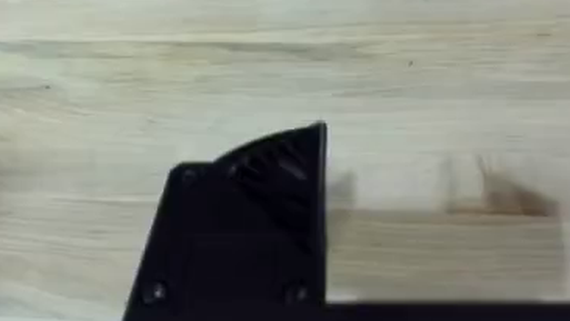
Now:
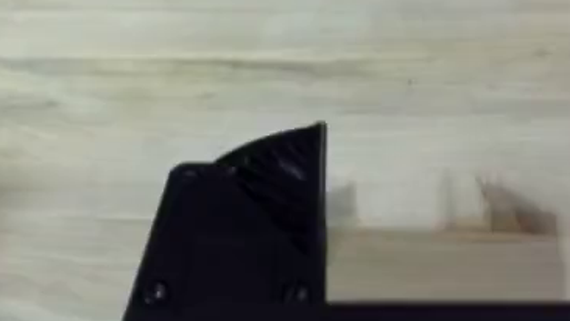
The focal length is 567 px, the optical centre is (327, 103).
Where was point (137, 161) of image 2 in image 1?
[135, 144]
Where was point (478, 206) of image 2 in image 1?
[479, 188]
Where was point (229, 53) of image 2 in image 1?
[227, 36]
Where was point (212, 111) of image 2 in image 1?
[210, 94]
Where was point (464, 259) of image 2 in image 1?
[464, 242]
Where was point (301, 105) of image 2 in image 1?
[299, 88]
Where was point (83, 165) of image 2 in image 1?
[80, 149]
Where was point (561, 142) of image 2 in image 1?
[563, 124]
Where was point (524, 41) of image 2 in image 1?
[526, 23]
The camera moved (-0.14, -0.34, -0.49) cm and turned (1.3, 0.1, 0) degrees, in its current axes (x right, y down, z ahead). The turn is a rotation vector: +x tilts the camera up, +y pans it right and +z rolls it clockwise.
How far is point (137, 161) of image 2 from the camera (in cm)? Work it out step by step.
Match in image 1: (135, 144)
Lens distortion: small
With the camera's turn undone = (135, 144) rotated by (-1.3, -0.1, 0) degrees = (134, 157)
Parallax in y = 157 - 161 = -4 px, too small to triangulate
Depth ~ 47.6 cm
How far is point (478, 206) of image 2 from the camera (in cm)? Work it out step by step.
Match in image 1: (479, 188)
Lens distortion: small
With the camera's turn undone = (479, 188) rotated by (-1.3, -0.1, 0) degrees = (478, 201)
Parallax in y = 201 - 206 = -5 px, too small to triangulate
Depth ~ 43.8 cm
